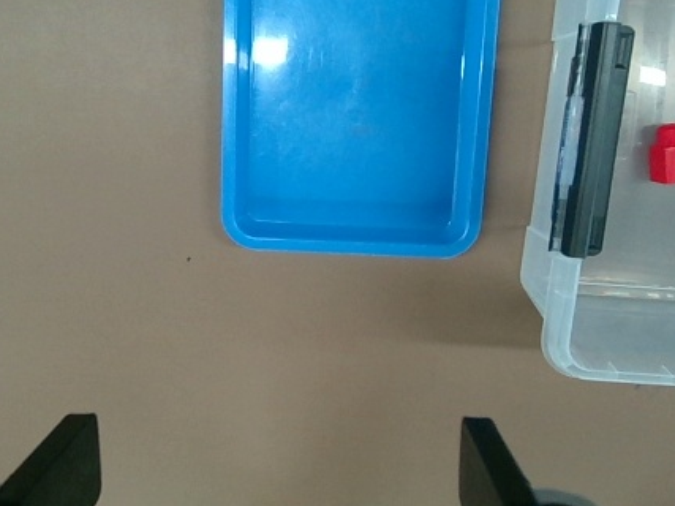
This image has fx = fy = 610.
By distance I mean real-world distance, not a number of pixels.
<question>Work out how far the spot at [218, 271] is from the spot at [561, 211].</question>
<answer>About 357 mm.</answer>
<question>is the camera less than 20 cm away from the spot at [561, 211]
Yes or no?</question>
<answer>No.</answer>
